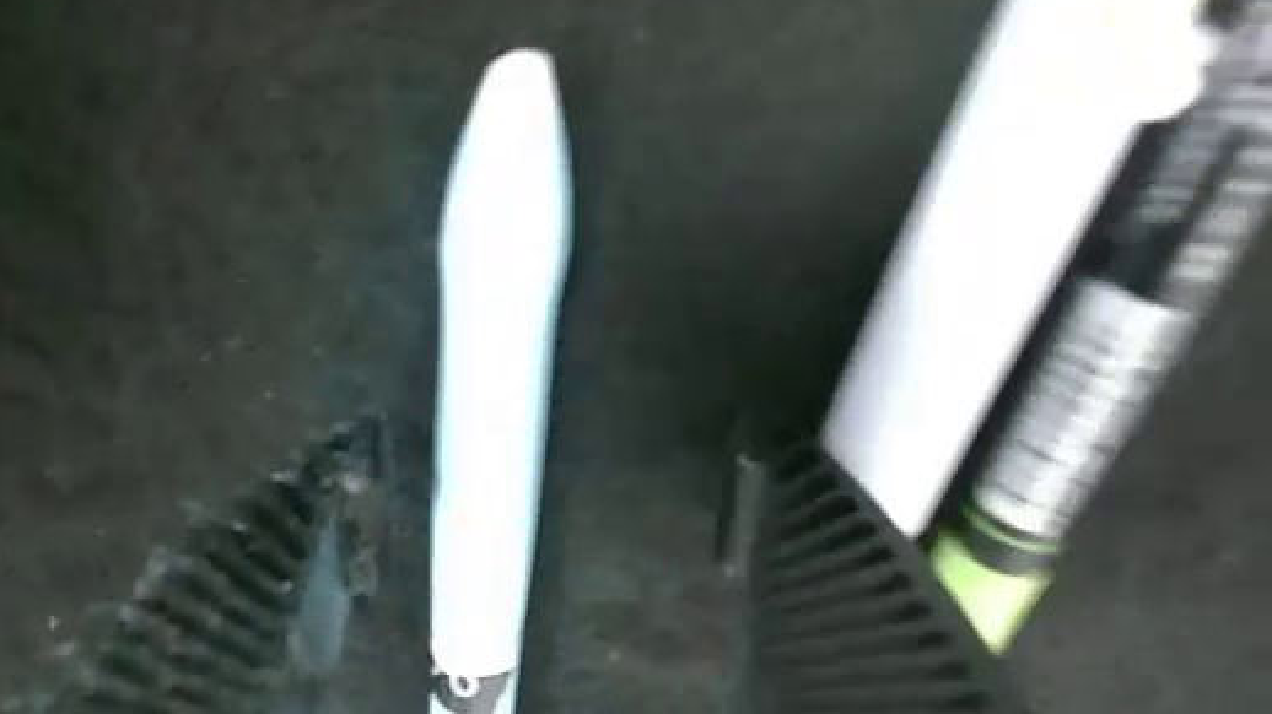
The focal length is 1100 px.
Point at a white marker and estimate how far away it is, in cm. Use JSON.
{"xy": [511, 197], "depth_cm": 11.4}
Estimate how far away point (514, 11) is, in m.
0.108
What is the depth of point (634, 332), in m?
0.127
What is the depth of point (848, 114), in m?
0.111
